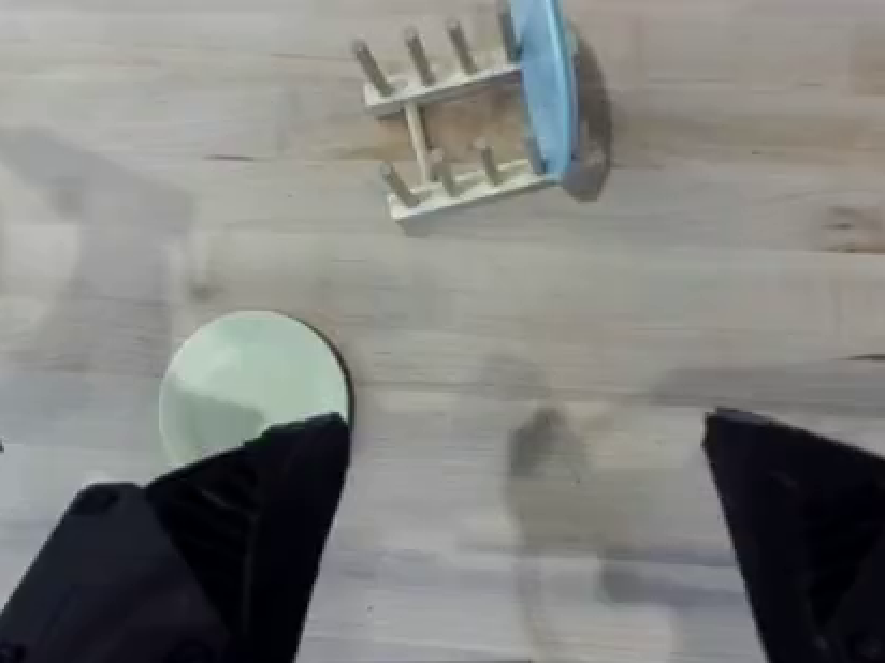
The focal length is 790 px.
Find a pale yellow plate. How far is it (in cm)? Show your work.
Pixel: (256, 372)
Endpoints: (160, 401), (336, 354)
Size in pixels = sqrt((336 - 160)**2 + (401 - 354)**2) = 182 px
Real size ~ 11.2 cm
Depth = focal length * real size / size in pixels = 790 * 11.2 / 182 = 48.6 cm
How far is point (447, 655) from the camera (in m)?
0.447
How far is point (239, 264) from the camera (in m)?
0.473
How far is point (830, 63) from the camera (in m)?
0.447
